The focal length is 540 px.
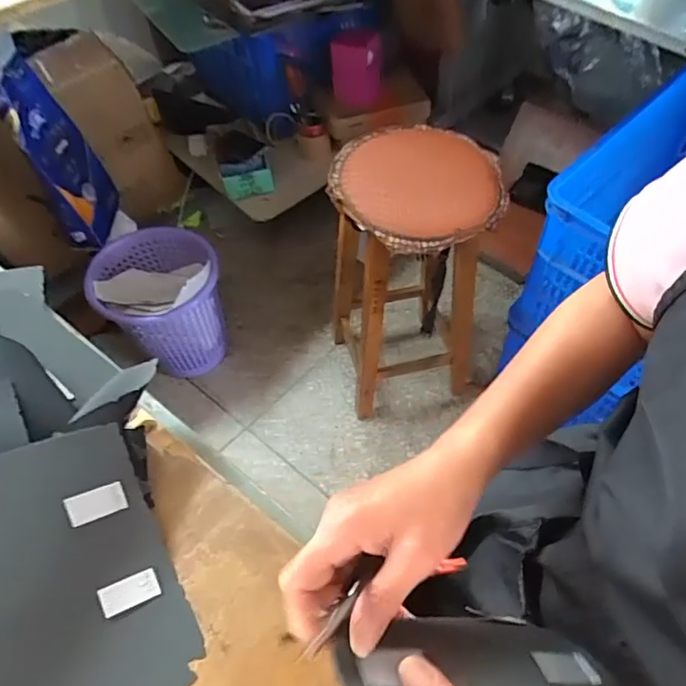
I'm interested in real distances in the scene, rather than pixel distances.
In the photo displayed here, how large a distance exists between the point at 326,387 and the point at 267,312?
0.370 metres

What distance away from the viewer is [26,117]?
1285 mm

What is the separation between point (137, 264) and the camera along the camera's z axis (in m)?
1.520

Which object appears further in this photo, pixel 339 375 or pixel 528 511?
pixel 339 375

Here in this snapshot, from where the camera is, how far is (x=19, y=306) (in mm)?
572

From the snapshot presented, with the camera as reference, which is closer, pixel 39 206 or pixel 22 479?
pixel 22 479

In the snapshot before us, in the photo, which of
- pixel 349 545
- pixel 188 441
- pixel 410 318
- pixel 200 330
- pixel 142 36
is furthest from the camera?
pixel 142 36

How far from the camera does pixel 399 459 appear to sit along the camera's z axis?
129.5 cm

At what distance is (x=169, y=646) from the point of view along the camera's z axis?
0.375 meters

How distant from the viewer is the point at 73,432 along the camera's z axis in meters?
0.401

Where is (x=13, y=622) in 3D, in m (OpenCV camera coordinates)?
(-0.212, 0.183, 0.352)

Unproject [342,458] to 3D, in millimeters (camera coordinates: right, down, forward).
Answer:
(2, 294, 1325)

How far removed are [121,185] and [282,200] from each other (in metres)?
0.567

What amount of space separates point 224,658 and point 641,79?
4.447 feet

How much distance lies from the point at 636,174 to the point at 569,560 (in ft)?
3.641

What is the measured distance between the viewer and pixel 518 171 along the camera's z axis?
1783mm

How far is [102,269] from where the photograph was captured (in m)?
1.454

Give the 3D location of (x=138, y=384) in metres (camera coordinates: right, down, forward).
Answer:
(-0.161, 0.036, 0.447)

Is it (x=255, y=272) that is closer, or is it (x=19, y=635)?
(x=19, y=635)

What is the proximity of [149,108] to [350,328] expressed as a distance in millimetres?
1046

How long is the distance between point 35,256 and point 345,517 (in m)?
1.736

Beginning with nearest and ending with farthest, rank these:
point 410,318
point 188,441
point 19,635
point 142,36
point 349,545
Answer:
point 349,545 < point 19,635 < point 188,441 < point 410,318 < point 142,36

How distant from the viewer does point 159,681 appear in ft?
1.195
